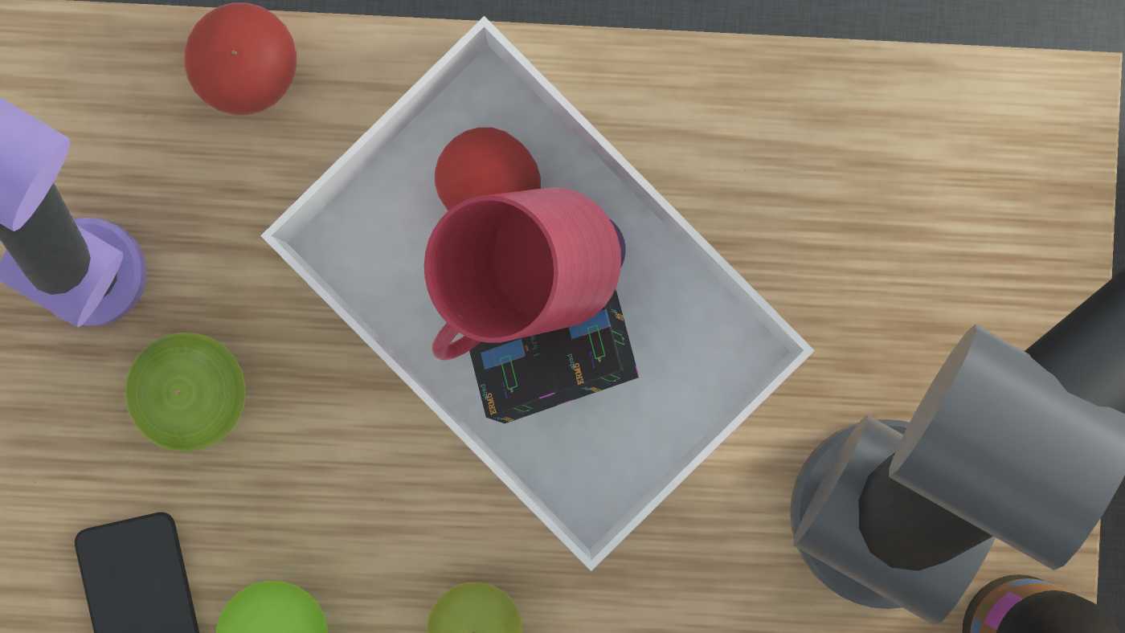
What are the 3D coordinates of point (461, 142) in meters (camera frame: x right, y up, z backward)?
(-0.066, 0.114, -2.041)

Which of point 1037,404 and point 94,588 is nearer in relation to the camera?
point 1037,404

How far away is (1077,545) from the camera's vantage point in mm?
1662

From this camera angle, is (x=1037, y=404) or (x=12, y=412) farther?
(x=12, y=412)

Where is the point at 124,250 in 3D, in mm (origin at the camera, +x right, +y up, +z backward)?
(-291, 44, -2064)

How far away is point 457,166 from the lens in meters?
2.03

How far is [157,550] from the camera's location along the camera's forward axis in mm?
2088

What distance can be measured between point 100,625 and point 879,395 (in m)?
0.55

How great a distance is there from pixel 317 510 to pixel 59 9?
382 mm

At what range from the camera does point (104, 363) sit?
6.883 feet

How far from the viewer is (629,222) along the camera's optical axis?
2097 millimetres

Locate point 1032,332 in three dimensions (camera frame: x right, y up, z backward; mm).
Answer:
(318, -11, -2099)

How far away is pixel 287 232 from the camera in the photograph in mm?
2040

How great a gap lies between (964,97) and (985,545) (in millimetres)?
333

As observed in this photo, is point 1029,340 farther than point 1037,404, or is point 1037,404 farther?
point 1029,340

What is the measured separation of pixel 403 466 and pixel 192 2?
0.77m

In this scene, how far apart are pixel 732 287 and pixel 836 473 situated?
15.6cm

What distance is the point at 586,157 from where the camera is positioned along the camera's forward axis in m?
2.10

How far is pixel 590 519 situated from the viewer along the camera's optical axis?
2093mm

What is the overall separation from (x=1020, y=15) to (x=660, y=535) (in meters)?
0.82

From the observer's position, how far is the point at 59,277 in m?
1.87
